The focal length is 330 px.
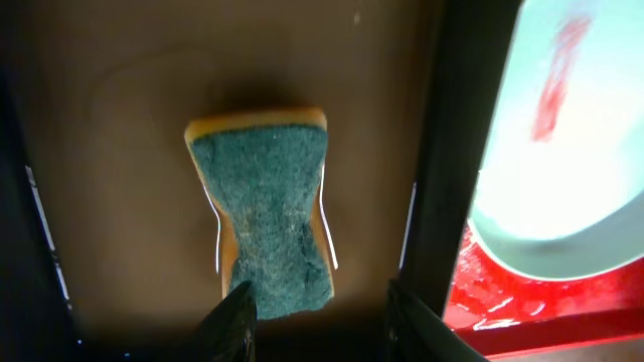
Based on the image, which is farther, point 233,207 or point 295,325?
point 295,325

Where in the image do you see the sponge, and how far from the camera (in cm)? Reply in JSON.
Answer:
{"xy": [264, 209], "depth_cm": 13.3}

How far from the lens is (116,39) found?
123mm

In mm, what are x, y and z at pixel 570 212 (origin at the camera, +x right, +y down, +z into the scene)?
(154, 20, 203)

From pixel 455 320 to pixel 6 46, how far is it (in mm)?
267

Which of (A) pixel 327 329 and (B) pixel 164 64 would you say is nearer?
(B) pixel 164 64

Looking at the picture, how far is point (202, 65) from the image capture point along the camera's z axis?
0.434 feet

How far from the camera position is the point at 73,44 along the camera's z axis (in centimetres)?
12.1

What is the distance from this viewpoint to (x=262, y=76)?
13.9cm

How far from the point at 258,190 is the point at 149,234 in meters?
0.067

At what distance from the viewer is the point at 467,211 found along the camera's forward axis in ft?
0.463

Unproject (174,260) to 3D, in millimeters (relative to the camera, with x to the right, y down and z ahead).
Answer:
(-75, 40, 163)

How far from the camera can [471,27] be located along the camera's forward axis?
0.432 feet

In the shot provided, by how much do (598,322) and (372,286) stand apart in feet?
0.640

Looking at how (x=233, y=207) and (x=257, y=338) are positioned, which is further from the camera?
(x=257, y=338)

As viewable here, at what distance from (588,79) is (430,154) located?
0.095 m

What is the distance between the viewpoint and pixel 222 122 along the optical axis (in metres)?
0.130

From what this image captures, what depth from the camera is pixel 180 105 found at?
0.447 ft
